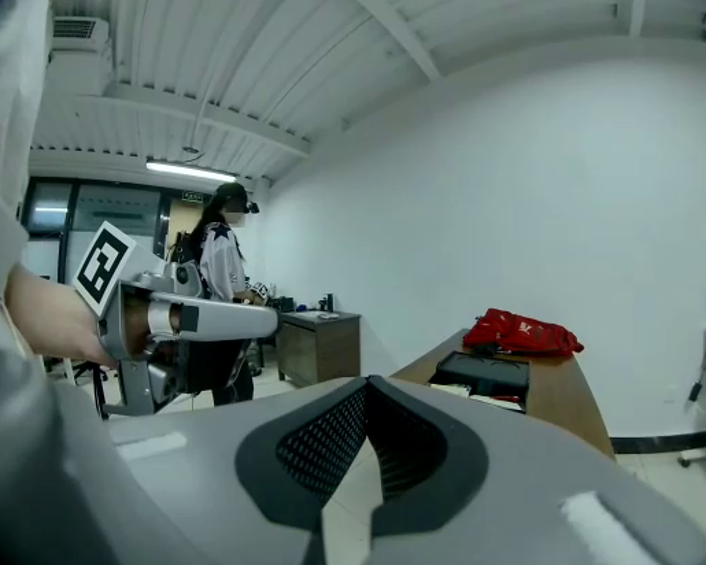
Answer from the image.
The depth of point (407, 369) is 0.67 metres.
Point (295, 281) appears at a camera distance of 2.66 metres.
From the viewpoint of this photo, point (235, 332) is 0.15 metres away.
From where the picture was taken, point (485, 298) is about 1.07 metres away.
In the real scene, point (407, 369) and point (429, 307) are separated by 0.76 metres, point to point.
